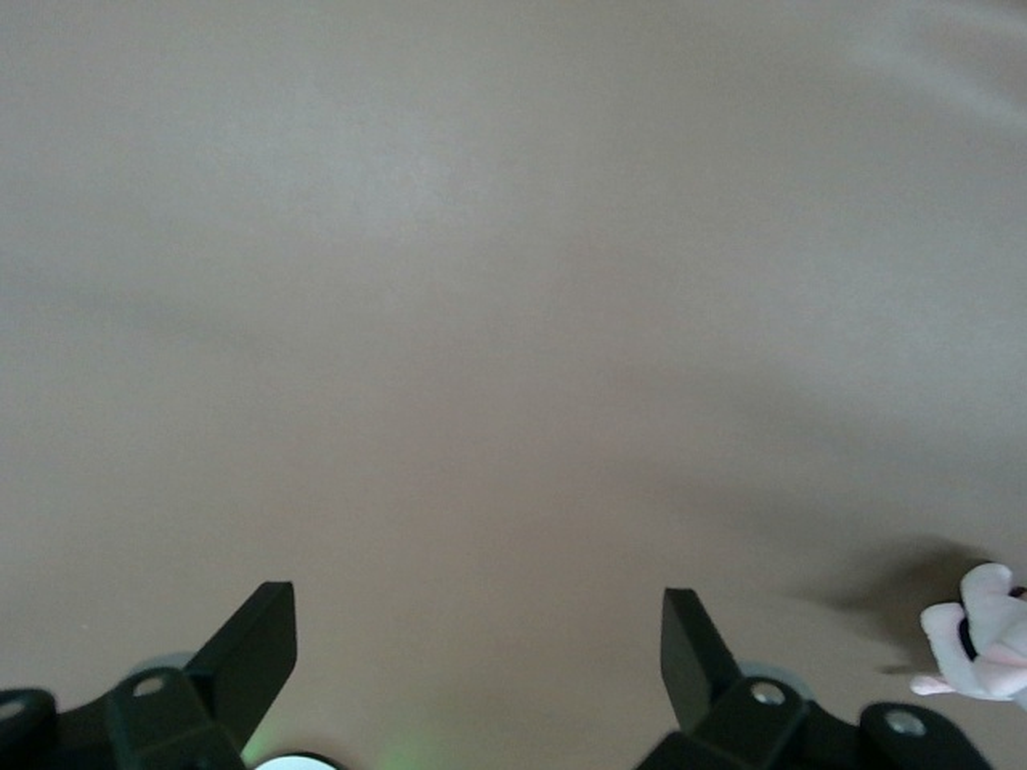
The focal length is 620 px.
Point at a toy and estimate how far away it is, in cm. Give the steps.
Pixel: (979, 634)
Edge pixels: (968, 694), (988, 564)
Size in the image = sqrt((988 - 968)**2 + (694 - 564)**2) = 132 px
Real size ~ 11.7 cm
Distance from the camera = focal length * real size / size in the image = 620 * 11.7 / 132 = 55.0 cm
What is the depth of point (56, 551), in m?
0.664
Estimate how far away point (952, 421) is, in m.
0.561
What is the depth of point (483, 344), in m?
0.585
